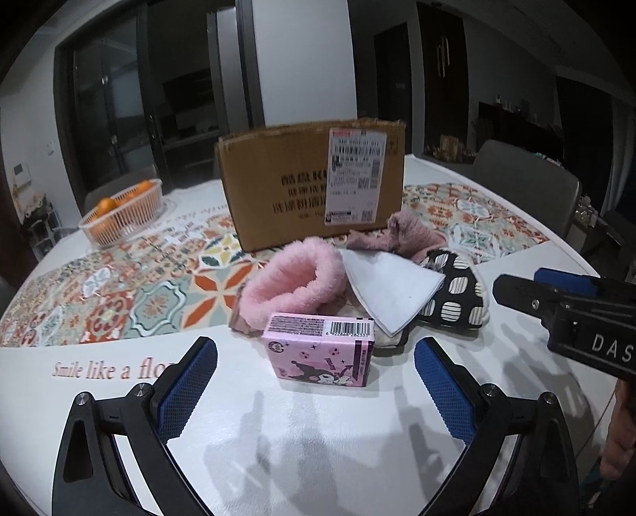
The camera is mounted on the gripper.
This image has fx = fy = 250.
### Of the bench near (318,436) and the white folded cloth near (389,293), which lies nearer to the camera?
the bench

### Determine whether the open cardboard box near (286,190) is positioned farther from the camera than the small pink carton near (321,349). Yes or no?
yes

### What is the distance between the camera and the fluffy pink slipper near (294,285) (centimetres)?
about 17.5 cm

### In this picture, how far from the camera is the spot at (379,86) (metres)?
about 2.681 m

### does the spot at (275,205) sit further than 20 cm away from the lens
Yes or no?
yes

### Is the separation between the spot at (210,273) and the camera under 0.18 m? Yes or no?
no

